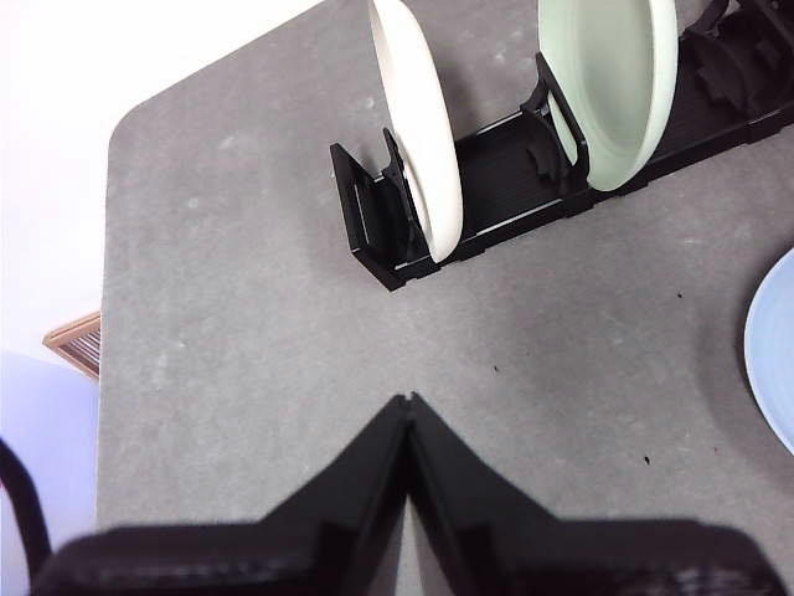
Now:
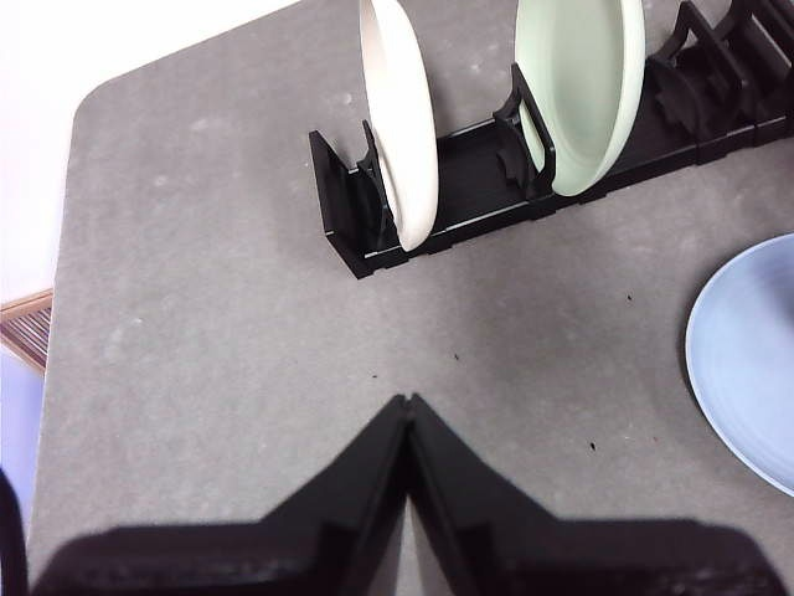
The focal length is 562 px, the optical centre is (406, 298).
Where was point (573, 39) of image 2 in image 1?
[600, 21]
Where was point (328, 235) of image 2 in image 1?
[354, 251]
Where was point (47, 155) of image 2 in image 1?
[90, 183]
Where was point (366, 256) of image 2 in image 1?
[397, 267]
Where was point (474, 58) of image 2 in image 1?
[498, 47]
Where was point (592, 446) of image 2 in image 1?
[646, 460]
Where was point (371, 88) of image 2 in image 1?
[390, 94]
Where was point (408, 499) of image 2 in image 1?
on the gripper
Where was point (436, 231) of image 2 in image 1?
[466, 237]
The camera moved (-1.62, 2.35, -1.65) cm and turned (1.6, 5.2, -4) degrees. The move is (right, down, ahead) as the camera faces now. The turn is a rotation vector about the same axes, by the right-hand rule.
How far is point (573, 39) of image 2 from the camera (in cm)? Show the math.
Same point in image 1: (600, 21)
Lens distortion: small
Without the rotation = (600, 21) rotated by (-1.6, -5.2, 4) degrees = (560, 59)
Shift in y = 59 − 39 = 20 px
Pixels from centre = 59 − 298 = -239 px
Depth = (focal length × move down − pixels from centre × move ahead) ÷ shift = (562 × 2.35 − (-239) × (-1.65)) ÷ 20 = (1320.7 − 394.35) ÷ 20 = 926.35 ÷ 20 = 46.3 cm
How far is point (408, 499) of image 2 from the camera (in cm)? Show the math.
Same point in image 1: it moves with the camera, so can't triangulate
Depth by eye ≈ 12.2 cm
